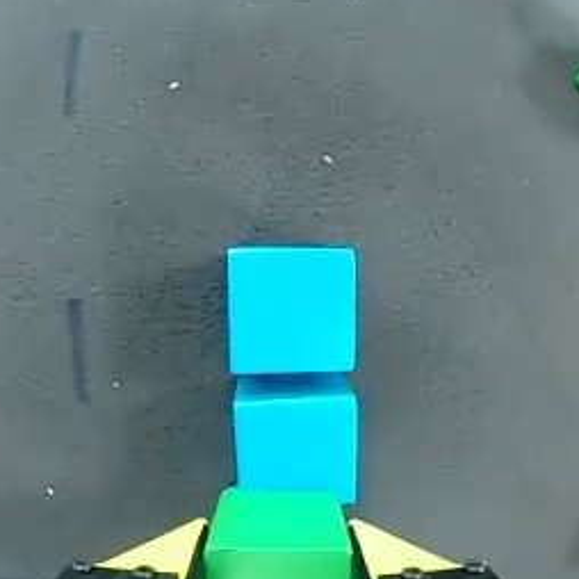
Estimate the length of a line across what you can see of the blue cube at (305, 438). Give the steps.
Physical span ≈ 3.0 cm
Edge pixels: (235, 438), (356, 438)
Apparent span = 356 - 235 = 121 px
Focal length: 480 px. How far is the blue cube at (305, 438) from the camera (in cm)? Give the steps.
Distance from the camera = focal length * physical span / apparent span = 480 * 3.0 / 121 = 11.9 cm
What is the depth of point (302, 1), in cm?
12.9
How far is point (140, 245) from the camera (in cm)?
13.5
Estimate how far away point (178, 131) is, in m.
0.13
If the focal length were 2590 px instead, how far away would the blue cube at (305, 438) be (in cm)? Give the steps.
Distance from the camera = focal length * physical span / apparent span = 2590 * 3.0 / 121 = 64.2 cm
